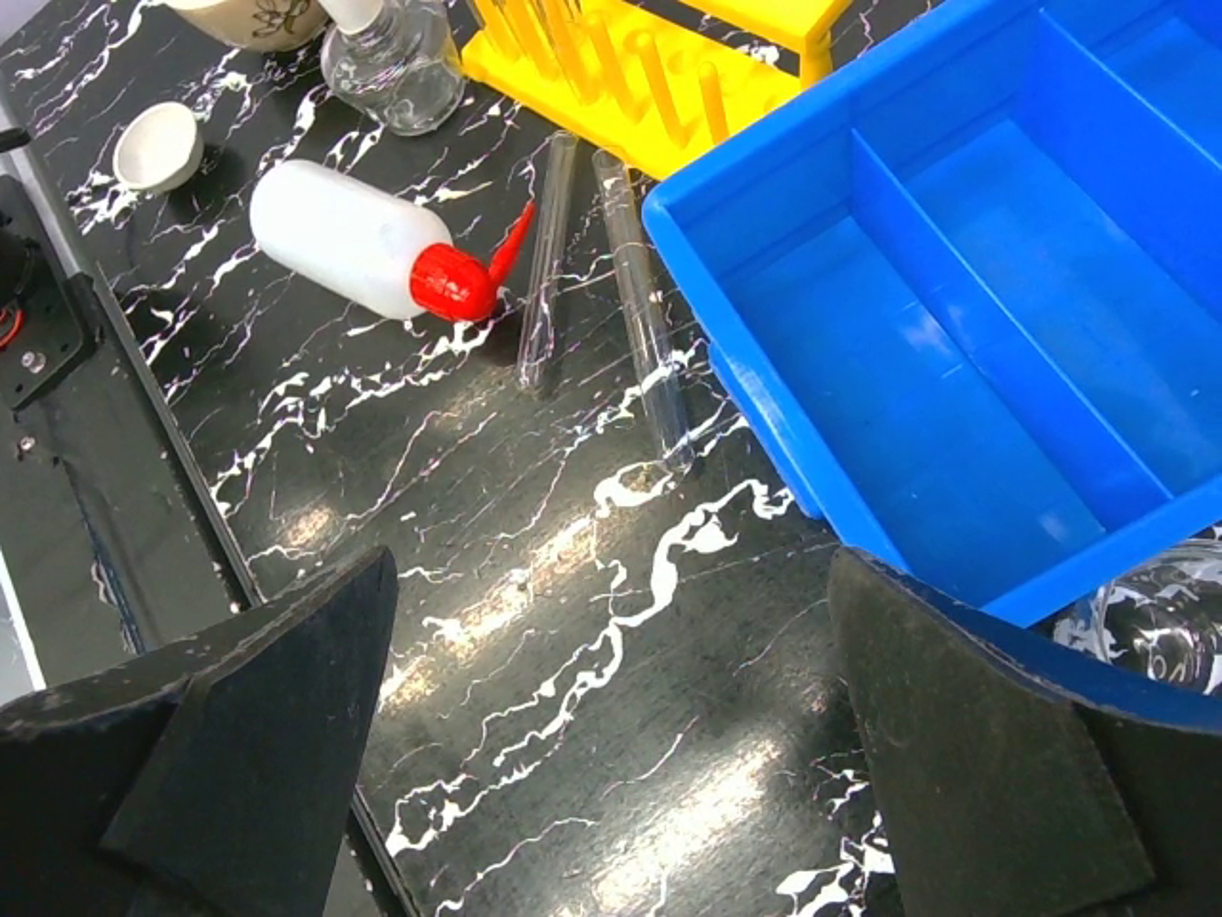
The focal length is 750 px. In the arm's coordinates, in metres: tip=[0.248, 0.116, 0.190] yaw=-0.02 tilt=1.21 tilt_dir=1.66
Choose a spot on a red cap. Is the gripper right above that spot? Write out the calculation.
Red cap: at (451, 285)
Going straight down, the gripper lands at: (729, 645)
Gap right in the image ≈ -0.119 m
Gap up in the image ≈ 0.168 m
Image right, in the arm's axes = (cos(yaw), sin(yaw)) = (cos(-0.02), sin(-0.02)) = (1.000, -0.020)
Image up, in the arm's axes = (-sin(yaw), cos(yaw)) = (0.020, 1.000)
Move = gap right × image right + gap up × image up = -0.119 × (1.000, -0.020) + 0.168 × (0.020, 1.000) = (-0.116, 0.170) m
Target = tip + move = (0.248, 0.116) + (-0.116, 0.170) = (0.132, 0.286) m
Length of the move = √((-0.116)² + 0.170²) = 0.206 m
Lined up (within 0.02 m)? 0.206 ≥ 0.02, so no
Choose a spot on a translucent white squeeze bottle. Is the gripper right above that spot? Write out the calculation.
Translucent white squeeze bottle: at (379, 249)
Going straight down, the gripper lands at: (729, 645)
Gap right in the image ≈ -0.156 m
Gap up in the image ≈ 0.189 m
Image right, in the arm's axes = (cos(yaw), sin(yaw)) = (cos(-0.02), sin(-0.02)) = (1.000, -0.020)
Image up, in the arm's axes = (-sin(yaw), cos(yaw)) = (0.020, 1.000)
Move = gap right × image right + gap up × image up = -0.156 × (1.000, -0.020) + 0.189 × (0.020, 1.000) = (-0.152, 0.192) m
Target = tip + move = (0.248, 0.116) + (-0.152, 0.192) = (0.096, 0.308) m
Length of the move = √((-0.152)² + 0.192²) = 0.245 m
Lined up (within 0.02 m)? 0.245 ≥ 0.02, so no
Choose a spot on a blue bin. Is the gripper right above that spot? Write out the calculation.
Blue bin: at (948, 268)
Going straight down, the gripper lands at: (729, 645)
Gap right in the image ≈ 0.096 m
Gap up in the image ≈ 0.130 m
Image right, in the arm's axes = (cos(yaw), sin(yaw)) = (cos(-0.02), sin(-0.02)) = (1.000, -0.020)
Image up, in the arm's axes = (-sin(yaw), cos(yaw)) = (0.020, 1.000)
Move = gap right × image right + gap up × image up = 0.096 × (1.000, -0.020) + 0.130 × (0.020, 1.000) = (0.099, 0.128) m
Target = tip + move = (0.248, 0.116) + (0.099, 0.128) = (0.347, 0.244) m
Length of the move = √(0.099² + 0.128²) = 0.162 m
Lined up (within 0.02 m)? 0.162 ≥ 0.02, so no
